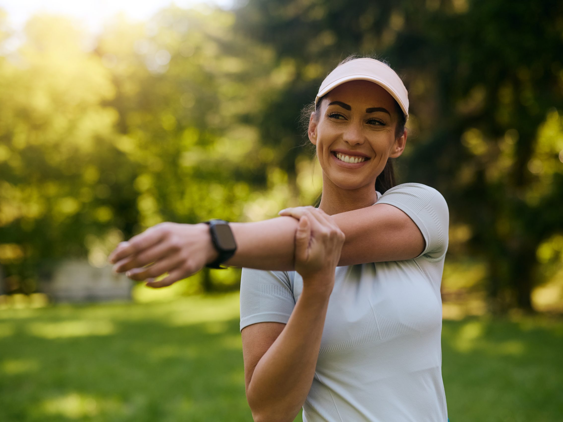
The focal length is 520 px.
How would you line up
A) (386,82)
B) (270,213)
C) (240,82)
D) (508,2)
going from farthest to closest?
1. (270,213)
2. (240,82)
3. (508,2)
4. (386,82)

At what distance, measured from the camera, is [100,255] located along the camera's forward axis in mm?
24378

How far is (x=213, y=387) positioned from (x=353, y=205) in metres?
6.28

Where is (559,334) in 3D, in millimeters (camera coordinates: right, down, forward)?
(5271, 2333, 10016)

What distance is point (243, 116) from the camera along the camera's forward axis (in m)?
13.8

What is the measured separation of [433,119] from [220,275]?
15.1 m

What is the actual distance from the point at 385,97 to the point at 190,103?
1858cm

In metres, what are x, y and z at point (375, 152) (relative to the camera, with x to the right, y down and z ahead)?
(0.28, -0.17, 1.55)

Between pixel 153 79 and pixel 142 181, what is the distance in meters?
5.33

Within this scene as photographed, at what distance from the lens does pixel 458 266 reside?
17.6 metres

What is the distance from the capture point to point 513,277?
1210 cm

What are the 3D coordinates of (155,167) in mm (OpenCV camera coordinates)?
(-6237, -2138, 25817)

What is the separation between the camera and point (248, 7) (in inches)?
532

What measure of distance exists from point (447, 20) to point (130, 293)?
52.6 feet

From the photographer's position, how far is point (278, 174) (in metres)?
15.3

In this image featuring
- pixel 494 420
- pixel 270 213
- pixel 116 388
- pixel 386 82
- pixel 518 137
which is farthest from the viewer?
pixel 270 213

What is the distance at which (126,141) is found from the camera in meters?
24.2

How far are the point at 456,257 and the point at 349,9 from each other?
722cm

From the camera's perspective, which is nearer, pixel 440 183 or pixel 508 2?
pixel 508 2

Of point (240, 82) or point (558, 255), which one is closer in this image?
point (558, 255)

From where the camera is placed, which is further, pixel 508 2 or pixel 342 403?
pixel 508 2

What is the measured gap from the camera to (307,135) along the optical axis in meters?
1.95

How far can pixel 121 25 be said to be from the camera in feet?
87.3
